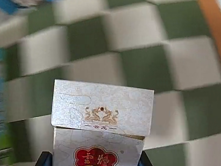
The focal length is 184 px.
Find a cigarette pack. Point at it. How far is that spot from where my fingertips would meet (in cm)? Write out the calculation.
Where the fingertips would meet: pixel (94, 159), depth ≈ 12.9 cm
Cigarette pack: pixel (97, 153), depth ≈ 10.3 cm
Forward = object depth - fingertip depth = 10.3 - 12.9 = -2.6 cm
Right of the fingertips ≈ 0.2 cm
Down from the fingertips ≈ -1.1 cm
Total distance = √(forward² + right² + down²) = √((-2.6)² + 0.2² + (-1.1)²) = 2.8 cm
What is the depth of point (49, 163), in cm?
10.8
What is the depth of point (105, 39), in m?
0.289
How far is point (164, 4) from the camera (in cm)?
26.3
